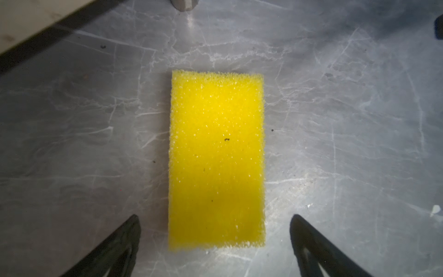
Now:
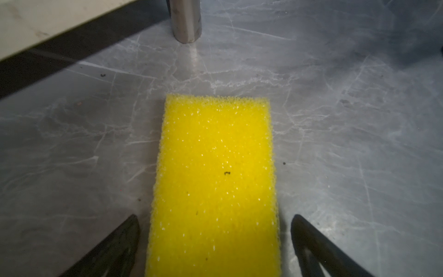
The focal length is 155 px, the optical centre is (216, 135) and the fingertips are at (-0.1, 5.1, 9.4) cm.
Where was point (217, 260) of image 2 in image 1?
[220, 201]
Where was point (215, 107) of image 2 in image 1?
[216, 82]
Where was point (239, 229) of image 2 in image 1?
[236, 180]
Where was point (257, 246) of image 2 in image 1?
[248, 191]
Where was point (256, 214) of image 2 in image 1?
[249, 169]
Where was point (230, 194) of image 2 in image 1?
[229, 155]
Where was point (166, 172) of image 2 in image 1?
[177, 140]
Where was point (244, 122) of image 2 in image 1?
[241, 97]
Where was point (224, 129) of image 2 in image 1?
[224, 103]
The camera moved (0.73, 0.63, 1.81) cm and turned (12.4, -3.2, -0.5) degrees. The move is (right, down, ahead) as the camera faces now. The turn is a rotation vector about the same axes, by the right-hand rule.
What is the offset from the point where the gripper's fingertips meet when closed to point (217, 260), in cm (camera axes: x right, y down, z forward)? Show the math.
In image 1: (220, 201)
Lens distortion: small
Without the rotation = (220, 201) rotated by (-12.4, 3.2, 0.5) degrees = (229, 246)
Shift in y = 246 − 260 = -14 px
Pixels from centre = 246 − 135 = 111 px
Depth = (focal length × move down − pixels from centre × move ahead) ÷ shift = (155 × 0.63 − 111 × 1.81) ÷ (-14) = (97.65 − 200.91) ÷ (-14) = -103.26 ÷ (-14) = 7.4 cm
Right of the camera ≈ 0.1 cm
Down from the camera ≈ 5.5 cm
From the fingertips = (right, down, depth) − fingertips = (0.1, 5.5, 7.4) − (-0.1, 5.1, 9.4) = (0.2, 0.4, -2.0) cm
Would closing now pinch that exact spot? yes
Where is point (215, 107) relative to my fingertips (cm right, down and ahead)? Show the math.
In image 1: (216, 82)
Lens distortion: small
Without the rotation = (216, 82) rotated by (-12.4, 3.2, 0.5) degrees = (225, 117)
Shift in x = 225 − 215 = 10 px
Pixels from centre = 225 − 216 = 9 px
Depth = (focal length × move right − pixels from centre × move ahead) ÷ shift = (155 × 0.73 − 9 × 1.81) ÷ 10 = (113.15 − 16.29) ÷ 10 = 96.86 ÷ 10 = 9.7 cm
Right of the camera = (x − centre x) × depth ÷ focal length = (215 − 216) × 9.7 ÷ 155 = -0.1 cm
Down from the camera = (y − centre y) × depth ÷ focal length = (107 − 135) × 9.7 ÷ 155 = -1.8 cm
From the fingertips = (right, down, depth) − fingertips = (-0.1, -1.8, 9.7) − (-0.1, 5.1, 9.4) = (0.0, -6.9, 0.3) cm
Would closing now pinch that exact spot? no
